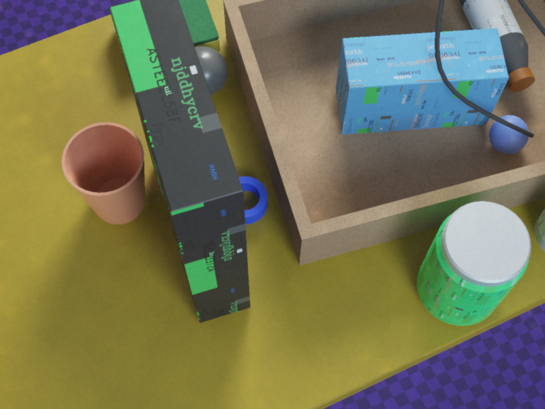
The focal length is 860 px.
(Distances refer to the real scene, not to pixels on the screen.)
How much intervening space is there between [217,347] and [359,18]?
0.436 metres

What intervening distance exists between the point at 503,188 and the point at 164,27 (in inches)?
15.56

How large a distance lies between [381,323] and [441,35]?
1.016ft

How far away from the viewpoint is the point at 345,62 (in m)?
0.895

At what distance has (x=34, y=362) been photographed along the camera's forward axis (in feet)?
2.851

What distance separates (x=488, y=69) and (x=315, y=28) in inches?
9.16

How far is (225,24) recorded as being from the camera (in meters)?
0.996

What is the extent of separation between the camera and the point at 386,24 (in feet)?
3.390

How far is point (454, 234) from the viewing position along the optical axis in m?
0.782

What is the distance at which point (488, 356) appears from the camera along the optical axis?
1.650 metres

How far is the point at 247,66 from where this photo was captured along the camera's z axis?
3.031 feet

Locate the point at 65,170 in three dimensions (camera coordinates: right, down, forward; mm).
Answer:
(-203, -34, 842)

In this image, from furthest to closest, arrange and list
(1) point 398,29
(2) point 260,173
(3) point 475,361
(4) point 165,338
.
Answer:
(3) point 475,361 > (1) point 398,29 > (2) point 260,173 > (4) point 165,338

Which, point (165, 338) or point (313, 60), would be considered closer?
point (165, 338)

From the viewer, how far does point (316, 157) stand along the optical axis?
3.153 ft

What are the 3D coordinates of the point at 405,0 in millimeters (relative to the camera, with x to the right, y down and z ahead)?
(161, -247, 1040)

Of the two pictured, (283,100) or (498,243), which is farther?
(283,100)
